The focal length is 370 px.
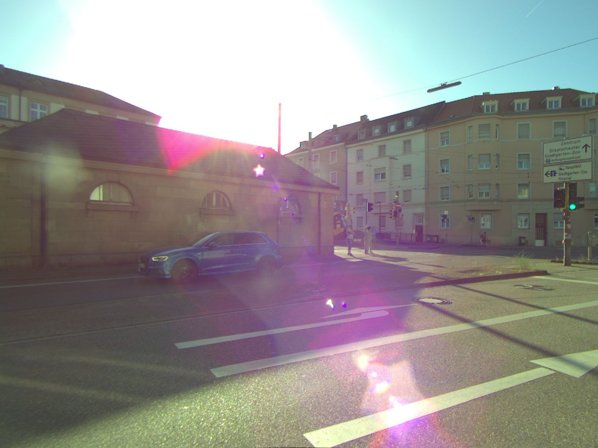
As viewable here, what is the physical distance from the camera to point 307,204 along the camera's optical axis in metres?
20.0

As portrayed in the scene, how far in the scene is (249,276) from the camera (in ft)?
35.5

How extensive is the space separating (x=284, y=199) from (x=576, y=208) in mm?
39638

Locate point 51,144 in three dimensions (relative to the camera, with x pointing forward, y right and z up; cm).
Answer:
(1222, -821, 253)

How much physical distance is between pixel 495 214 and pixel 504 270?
36.6 meters

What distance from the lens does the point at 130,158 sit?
536 inches

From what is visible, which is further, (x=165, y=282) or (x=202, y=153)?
(x=202, y=153)

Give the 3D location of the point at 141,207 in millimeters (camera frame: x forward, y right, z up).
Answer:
(14052, -6021, 592)

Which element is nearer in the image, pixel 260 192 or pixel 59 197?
pixel 59 197

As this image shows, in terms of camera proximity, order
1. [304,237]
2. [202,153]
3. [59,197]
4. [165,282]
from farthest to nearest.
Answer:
[304,237]
[202,153]
[59,197]
[165,282]

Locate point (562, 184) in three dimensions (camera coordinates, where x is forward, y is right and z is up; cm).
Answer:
(4198, 3013, 426)

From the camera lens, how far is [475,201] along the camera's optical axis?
43567mm

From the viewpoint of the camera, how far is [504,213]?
143ft

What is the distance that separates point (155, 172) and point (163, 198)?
1007 millimetres

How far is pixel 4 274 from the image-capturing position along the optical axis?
10.1 meters

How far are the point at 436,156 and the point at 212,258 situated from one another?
43.2 m

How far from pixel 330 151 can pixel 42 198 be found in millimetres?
52292

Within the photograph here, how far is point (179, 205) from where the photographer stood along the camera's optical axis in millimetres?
15055

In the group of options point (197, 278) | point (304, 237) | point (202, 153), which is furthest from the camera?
point (304, 237)

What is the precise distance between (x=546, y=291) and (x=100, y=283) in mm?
10754

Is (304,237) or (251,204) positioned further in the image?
(304,237)

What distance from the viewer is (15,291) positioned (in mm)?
8142

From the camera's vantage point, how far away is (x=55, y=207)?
12165 mm
